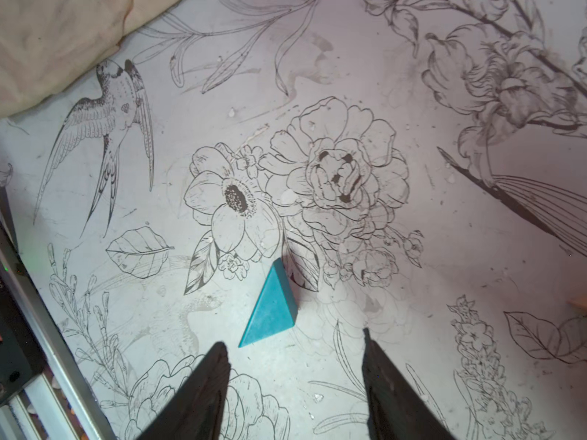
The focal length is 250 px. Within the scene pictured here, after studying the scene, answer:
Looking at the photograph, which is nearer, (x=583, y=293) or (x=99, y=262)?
(x=583, y=293)

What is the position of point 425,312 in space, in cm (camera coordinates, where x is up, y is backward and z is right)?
(-6.2, -18.0, 9.6)

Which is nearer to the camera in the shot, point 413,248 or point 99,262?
point 413,248

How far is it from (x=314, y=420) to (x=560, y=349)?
0.177 meters

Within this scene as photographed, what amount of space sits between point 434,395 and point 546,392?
0.239 feet

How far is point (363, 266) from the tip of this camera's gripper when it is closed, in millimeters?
104

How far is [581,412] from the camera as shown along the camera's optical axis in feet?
0.548

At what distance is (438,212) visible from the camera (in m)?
0.181

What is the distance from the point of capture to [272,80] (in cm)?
19.8

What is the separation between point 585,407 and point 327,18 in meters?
0.318

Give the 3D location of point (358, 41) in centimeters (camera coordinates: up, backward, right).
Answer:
(13.1, -19.2, 5.1)

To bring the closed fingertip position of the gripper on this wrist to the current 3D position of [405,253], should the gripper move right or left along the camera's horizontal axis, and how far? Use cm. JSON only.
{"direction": "right", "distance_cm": 8.1}

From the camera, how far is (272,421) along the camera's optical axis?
0.189 m

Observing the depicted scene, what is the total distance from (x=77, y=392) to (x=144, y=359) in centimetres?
6.5

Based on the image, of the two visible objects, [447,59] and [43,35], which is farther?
[43,35]

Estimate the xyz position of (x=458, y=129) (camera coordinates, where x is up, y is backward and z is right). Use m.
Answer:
(0.063, -0.182, 0.122)

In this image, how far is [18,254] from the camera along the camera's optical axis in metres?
0.224

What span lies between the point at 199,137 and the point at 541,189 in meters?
0.260

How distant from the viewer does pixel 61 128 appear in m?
0.219

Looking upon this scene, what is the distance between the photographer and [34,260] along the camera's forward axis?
8.54 inches

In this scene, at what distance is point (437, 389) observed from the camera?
6.97 inches

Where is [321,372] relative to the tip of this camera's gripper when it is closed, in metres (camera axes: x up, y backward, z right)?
(-0.057, -0.090, 0.020)

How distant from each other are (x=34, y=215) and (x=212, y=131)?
6.90 inches

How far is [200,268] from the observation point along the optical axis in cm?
20.0

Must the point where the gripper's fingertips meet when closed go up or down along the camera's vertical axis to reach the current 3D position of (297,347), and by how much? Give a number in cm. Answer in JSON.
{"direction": "down", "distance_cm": 4.1}
